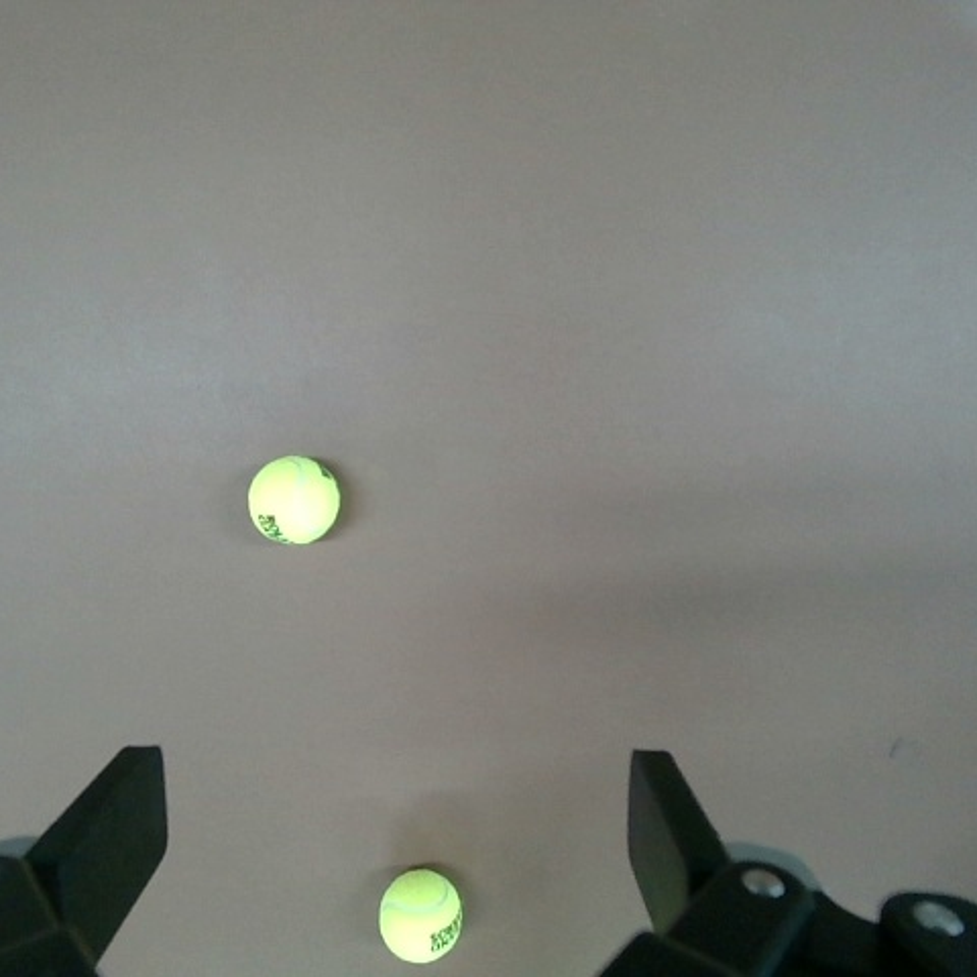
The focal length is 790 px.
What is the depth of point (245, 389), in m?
0.632
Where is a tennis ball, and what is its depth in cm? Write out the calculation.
Position in the image: (420, 904)
Endpoints: (379, 915), (461, 915)
Apparent size = 461 - 379 = 82 px
True size ~ 6.5 cm
Depth = focal length * true size / apparent size = 790 * 6.5 / 82 = 62.6 cm
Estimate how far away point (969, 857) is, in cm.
68.1
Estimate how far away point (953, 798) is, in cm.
67.5
